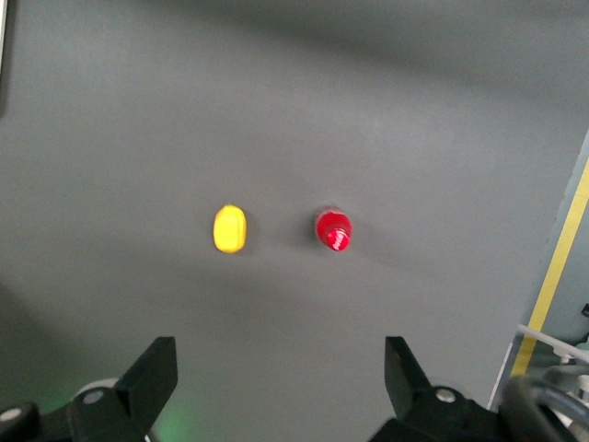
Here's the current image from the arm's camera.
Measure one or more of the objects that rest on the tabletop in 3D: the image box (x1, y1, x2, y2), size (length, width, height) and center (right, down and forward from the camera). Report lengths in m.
1. red bottle: [315, 206, 352, 251]; [0.046, 0.035, 0.186]; [0.054, 0.004, 0.516] m
2. yellow plastic object: [214, 204, 247, 253]; [0.074, 0.048, 0.043]; [-0.104, 0.012, 0.593] m

